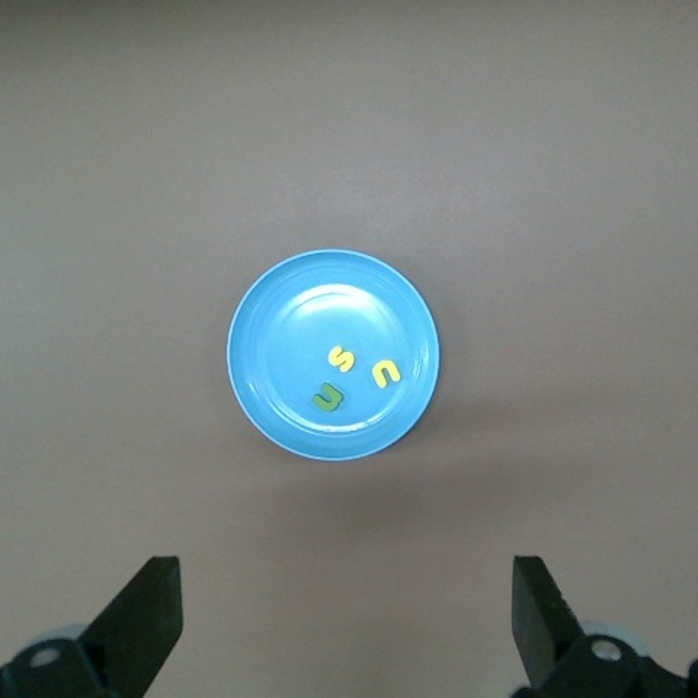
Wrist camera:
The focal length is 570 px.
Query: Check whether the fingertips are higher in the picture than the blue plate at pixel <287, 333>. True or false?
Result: false
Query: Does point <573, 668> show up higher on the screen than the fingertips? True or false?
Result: false
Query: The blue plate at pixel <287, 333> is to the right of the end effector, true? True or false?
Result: false
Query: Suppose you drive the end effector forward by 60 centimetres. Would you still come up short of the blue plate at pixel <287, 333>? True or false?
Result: false
